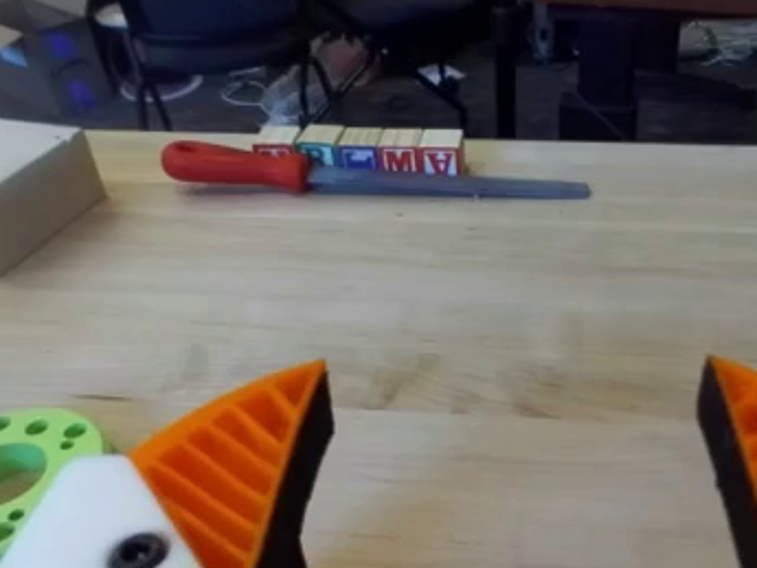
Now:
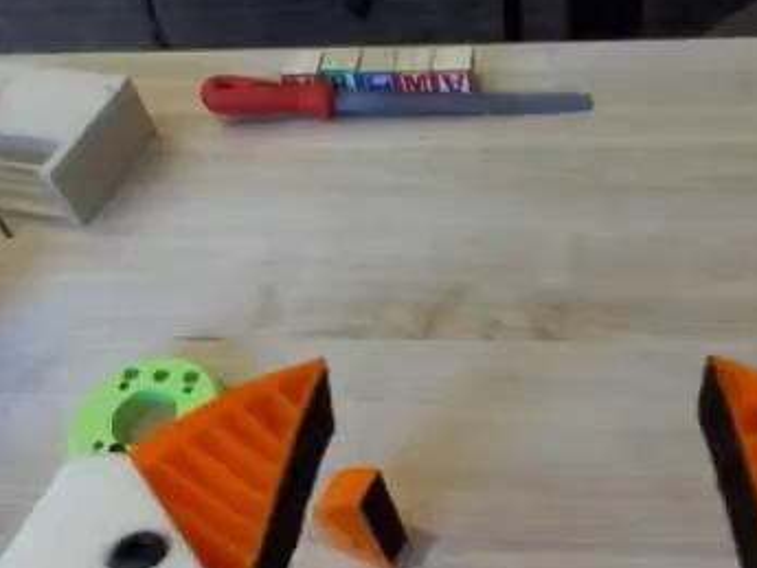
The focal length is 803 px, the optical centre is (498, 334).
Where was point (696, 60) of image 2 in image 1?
[701, 162]
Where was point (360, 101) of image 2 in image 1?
[336, 176]
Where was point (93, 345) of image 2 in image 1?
out of view
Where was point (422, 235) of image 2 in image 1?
[390, 303]
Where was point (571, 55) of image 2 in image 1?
[567, 152]
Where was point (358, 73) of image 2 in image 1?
[337, 147]
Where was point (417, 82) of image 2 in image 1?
[401, 159]
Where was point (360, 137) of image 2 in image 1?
[332, 210]
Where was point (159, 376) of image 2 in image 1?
[34, 428]
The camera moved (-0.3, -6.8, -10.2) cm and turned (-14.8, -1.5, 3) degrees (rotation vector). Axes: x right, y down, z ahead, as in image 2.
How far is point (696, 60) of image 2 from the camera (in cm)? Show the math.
In image 1: (701, 162)
Lens distortion: small
Corrected for the turn = (701, 162) rotated by (14.8, 1.5, -3) degrees = (729, -88)
Shift in y = -88 - 60 = -148 px
Pixels from centre = -88 - 334 = -422 px
Depth = (focal length · move down - pixels from centre · move ahead) / shift = (803 · (-6.8) - (-422) · (-10.2)) / (-148) = (-5460.4 - 4304.4) / (-148) = -9764.8 / (-148) = 66.0 cm
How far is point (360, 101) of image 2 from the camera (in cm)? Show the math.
In image 1: (336, 176)
Lens distortion: small
Corrected for the turn = (336, 176) rotated by (14.8, 1.5, -3) degrees = (330, -45)
Shift in y = -45 - 101 = -146 px
Pixels from centre = -45 - 334 = -379 px
Depth = (focal length · move down - pixels from centre · move ahead) / shift = (803 · (-6.8) - (-379) · (-10.2)) / (-146) = (-5460.4 - 3865.8) / (-146) = -9326.2 / (-146) = 63.9 cm
